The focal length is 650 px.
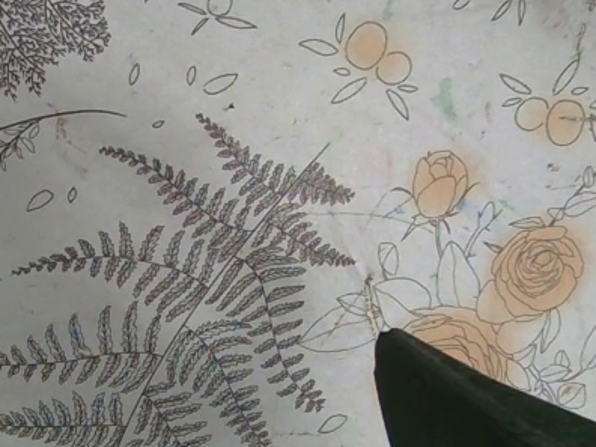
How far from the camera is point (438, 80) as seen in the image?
189mm

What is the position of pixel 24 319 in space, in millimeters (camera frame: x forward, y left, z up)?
(176, 79, -28)

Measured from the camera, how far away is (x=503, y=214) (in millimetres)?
198

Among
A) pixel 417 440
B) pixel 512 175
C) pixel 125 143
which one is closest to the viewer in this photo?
pixel 417 440

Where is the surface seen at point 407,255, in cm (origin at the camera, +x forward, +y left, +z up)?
(19.5, -3.0, -0.9)

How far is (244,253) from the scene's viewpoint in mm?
186

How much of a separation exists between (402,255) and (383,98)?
0.045 m

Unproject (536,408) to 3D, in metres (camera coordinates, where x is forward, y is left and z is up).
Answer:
(0.103, -0.035, -0.028)

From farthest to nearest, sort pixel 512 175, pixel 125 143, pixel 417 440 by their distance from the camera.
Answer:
pixel 512 175 > pixel 125 143 > pixel 417 440

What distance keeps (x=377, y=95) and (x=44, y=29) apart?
93 millimetres

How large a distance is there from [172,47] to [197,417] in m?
0.107

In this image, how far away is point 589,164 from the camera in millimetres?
201

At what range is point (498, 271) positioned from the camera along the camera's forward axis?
20.0cm

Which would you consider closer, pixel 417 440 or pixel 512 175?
pixel 417 440

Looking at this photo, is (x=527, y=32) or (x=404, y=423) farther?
(x=527, y=32)

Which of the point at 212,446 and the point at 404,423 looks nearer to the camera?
the point at 404,423

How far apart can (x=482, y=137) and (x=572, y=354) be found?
0.072 meters

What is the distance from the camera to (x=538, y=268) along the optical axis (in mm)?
203

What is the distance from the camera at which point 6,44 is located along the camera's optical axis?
6.53 inches

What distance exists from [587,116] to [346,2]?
7.6 cm

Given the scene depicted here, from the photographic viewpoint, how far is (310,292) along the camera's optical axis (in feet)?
0.626

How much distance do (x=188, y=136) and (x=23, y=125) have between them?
0.046 m

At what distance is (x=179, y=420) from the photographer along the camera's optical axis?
189mm
